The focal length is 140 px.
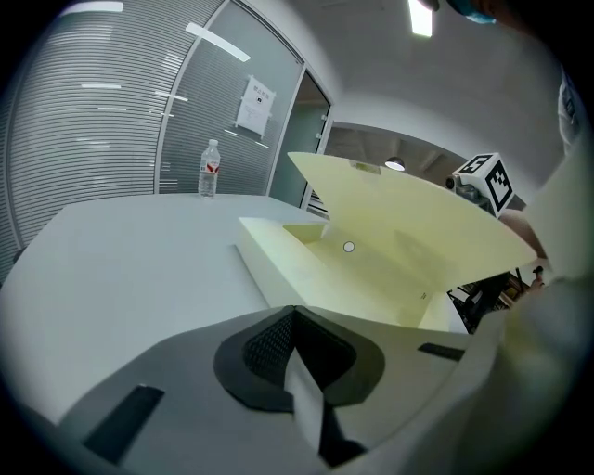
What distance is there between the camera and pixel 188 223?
0.912 feet

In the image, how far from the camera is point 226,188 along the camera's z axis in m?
1.142

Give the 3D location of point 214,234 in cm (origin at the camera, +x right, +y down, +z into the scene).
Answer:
(-16.7, -0.7, 27.1)

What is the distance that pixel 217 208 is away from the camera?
42.4cm

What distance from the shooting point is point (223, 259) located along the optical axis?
0.680ft

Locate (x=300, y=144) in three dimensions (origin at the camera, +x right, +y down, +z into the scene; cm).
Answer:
(8.9, -150.6, 202.1)

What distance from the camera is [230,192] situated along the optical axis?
1192mm

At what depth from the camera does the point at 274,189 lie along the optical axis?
94.78 inches

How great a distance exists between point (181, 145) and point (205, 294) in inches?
42.86

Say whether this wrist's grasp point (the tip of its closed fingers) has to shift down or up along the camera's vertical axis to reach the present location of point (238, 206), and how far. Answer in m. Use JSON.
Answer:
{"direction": "up", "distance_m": 0.173}

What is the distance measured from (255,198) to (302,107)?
2128 millimetres

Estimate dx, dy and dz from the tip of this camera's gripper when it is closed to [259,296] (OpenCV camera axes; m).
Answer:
(-0.051, 0.019, 0.053)

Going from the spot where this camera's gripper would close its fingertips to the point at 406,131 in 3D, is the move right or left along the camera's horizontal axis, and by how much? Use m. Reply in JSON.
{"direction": "right", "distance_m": 1.578}

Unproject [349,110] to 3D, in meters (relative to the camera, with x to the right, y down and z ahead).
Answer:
(0.883, -2.051, 1.727)

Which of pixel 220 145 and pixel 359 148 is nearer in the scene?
pixel 220 145

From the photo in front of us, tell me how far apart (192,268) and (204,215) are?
0.226 meters

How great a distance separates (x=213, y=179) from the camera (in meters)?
0.462

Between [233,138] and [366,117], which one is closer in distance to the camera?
[233,138]

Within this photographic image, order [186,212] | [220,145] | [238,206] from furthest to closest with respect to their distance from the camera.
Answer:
[220,145] → [238,206] → [186,212]

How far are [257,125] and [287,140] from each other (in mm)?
1166

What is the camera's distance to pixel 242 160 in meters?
1.135

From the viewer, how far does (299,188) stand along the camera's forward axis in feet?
7.455

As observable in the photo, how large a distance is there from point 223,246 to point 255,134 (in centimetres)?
130.1

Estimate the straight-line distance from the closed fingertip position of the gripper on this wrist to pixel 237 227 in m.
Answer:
0.281

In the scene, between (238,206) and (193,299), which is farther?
(238,206)

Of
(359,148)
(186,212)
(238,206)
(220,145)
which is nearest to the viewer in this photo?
(186,212)

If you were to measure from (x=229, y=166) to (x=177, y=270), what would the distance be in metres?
1.186
